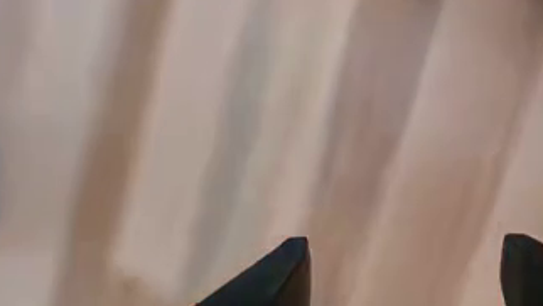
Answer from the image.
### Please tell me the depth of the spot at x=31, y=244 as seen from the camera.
34.1 cm

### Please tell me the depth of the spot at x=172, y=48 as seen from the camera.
28.2 cm

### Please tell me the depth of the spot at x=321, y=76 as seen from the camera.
24.0 cm

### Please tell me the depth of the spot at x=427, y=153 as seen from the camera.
21.5 cm

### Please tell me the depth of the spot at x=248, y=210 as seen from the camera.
26.1 cm

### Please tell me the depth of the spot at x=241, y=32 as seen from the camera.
26.0 cm

